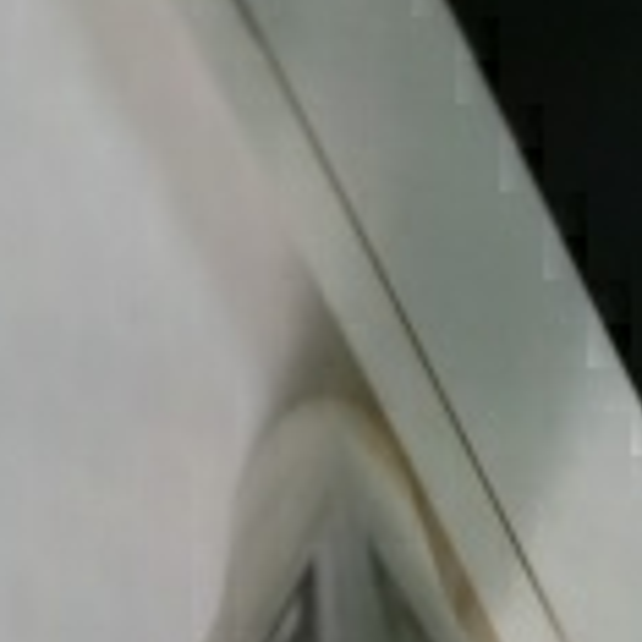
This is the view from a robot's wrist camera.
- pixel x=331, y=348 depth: 14.7 centimetres.
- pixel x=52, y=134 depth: 14.3 centimetres.
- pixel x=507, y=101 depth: 14.5 centimetres.
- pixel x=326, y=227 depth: 11.9 centimetres.
